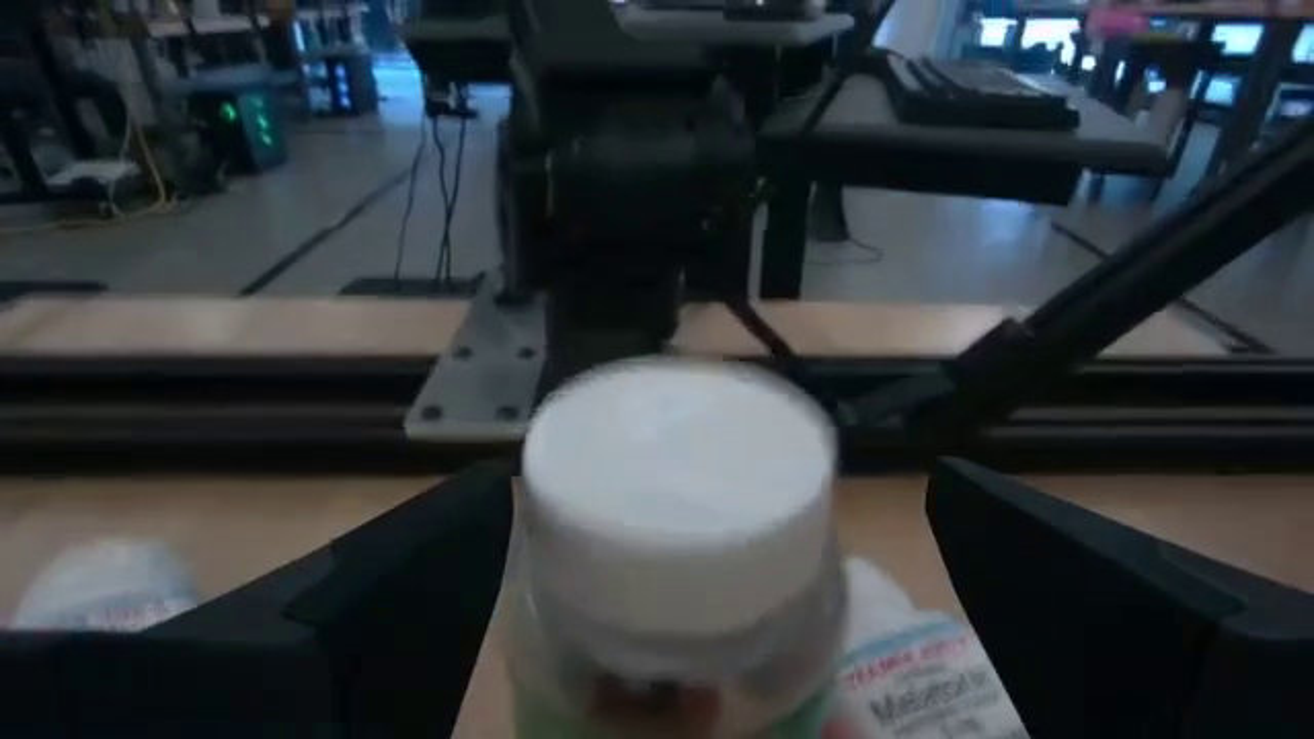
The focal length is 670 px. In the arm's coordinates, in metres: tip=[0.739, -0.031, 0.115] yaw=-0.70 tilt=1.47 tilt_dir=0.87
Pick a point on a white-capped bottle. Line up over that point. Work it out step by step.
White-capped bottle: at (678, 538)
Spot straight below the gripper: (724, 491)
Gap right in the image ≈ -0.008 m
Gap up in the image ≈ -0.025 m
Image right, in the arm's axes = (cos(yaw), sin(yaw)) = (cos(-0.70), sin(-0.70)) = (0.765, -0.644)
Image up, in the arm's axes = (-sin(yaw), cos(yaw)) = (0.644, 0.765)
Move = gap right × image right + gap up × image up = -0.008 × (0.765, -0.644) + (-0.025) × (0.644, 0.765) = (-0.022, -0.014) m
Goal = tip + move = (0.739, -0.031) + (-0.022, -0.014) = (0.717, -0.045) m
Distance to move = √((-0.022)² + (-0.014)²) = 0.026 m
Lined up to begin with (within 0.02 m)? 0.026 ≥ 0.02, so no
